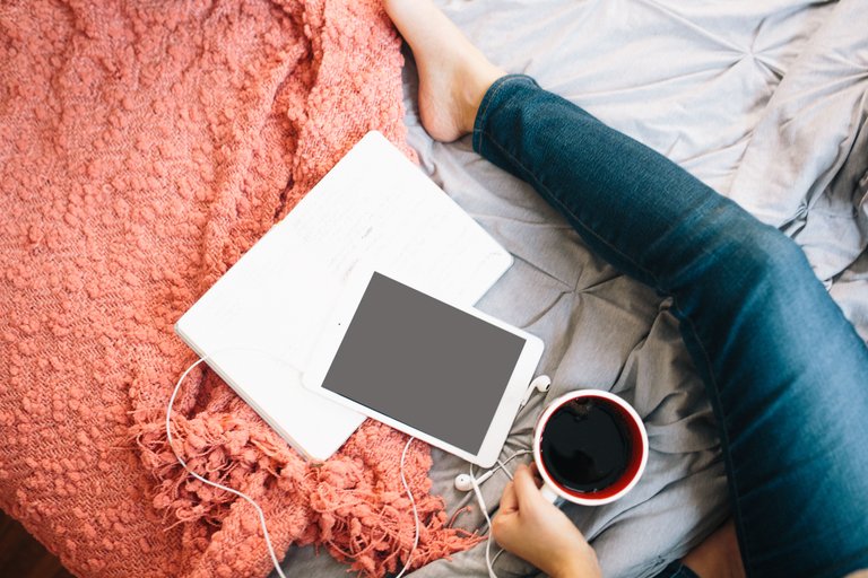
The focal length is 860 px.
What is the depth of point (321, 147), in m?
0.857
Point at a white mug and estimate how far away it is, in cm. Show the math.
Position in the image: (631, 446)
Endpoints: (553, 501), (630, 405)
Size in the image = sqrt((630 - 553)^2 + (501 - 405)^2) = 123 px
Physical size ≈ 10.7 cm
Distance from the camera = focal length * physical size / size in the image = 860 * 10.7 / 123 = 74.8 cm
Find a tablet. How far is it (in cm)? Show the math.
Position in the image: (425, 366)
Endpoints: (326, 327), (520, 402)
Size in the image = sqrt((520 - 326)^2 + (402 - 327)^2) = 208 px
Physical size ≈ 19.9 cm
Distance from the camera = focal length * physical size / size in the image = 860 * 19.9 / 208 = 82.3 cm
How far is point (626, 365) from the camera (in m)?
0.816
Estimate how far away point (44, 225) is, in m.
0.844
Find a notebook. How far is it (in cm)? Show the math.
Position in the image: (315, 278)
Endpoints: (227, 382), (435, 185)
Size in the image = sqrt((435 - 227)^2 + (382 - 185)^2) = 286 px
Physical size ≈ 27.9 cm
Distance from the camera = focal length * physical size / size in the image = 860 * 27.9 / 286 = 83.9 cm
